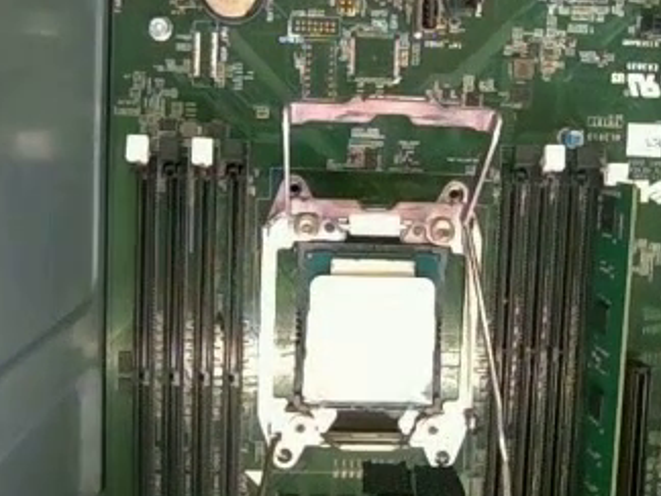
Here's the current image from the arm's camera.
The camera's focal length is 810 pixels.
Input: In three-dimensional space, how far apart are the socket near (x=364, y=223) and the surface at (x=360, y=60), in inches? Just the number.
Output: 2.2
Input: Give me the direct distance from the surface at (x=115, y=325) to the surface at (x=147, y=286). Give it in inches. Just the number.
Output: 0.7
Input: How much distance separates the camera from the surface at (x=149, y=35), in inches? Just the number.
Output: 10.7
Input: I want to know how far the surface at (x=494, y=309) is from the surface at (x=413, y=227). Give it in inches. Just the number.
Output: 1.7
